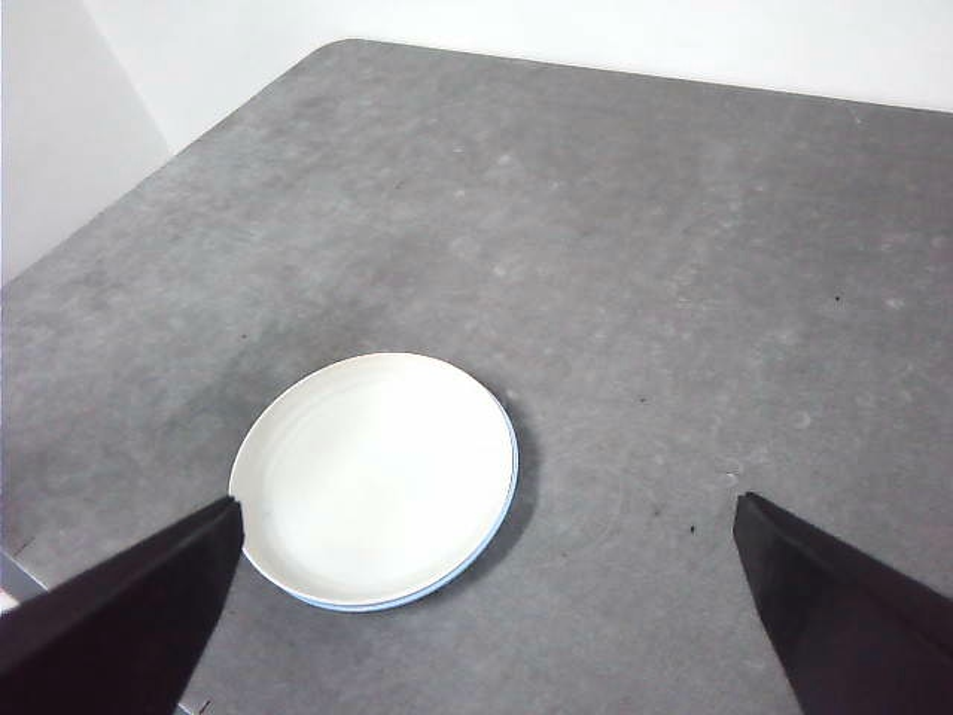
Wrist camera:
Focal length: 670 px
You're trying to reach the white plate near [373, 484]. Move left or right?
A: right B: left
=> B
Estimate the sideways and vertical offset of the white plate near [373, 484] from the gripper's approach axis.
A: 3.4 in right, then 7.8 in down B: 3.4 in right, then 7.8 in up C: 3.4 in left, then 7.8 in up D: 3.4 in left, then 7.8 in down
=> D
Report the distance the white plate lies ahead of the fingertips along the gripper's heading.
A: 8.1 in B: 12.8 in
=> B
